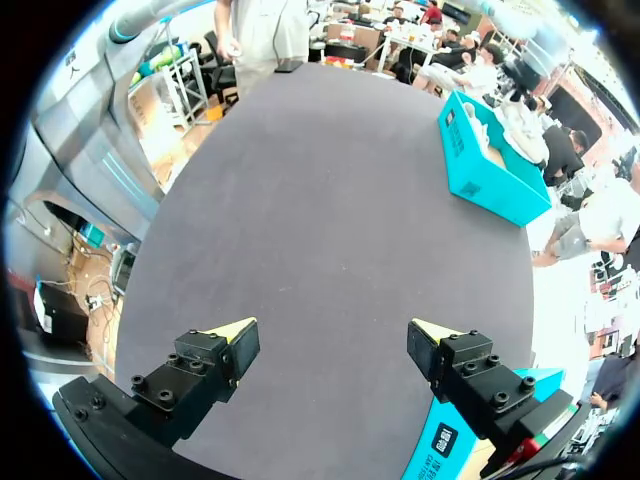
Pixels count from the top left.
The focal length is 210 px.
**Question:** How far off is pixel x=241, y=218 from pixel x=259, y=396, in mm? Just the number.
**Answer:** 313

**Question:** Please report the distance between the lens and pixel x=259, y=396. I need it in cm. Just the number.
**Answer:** 26

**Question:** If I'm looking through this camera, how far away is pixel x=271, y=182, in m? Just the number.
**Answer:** 0.40

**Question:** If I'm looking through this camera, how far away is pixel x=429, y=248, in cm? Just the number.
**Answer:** 38

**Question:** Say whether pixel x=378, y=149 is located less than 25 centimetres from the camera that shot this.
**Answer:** no

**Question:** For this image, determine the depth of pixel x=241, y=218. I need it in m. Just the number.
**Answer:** 0.36

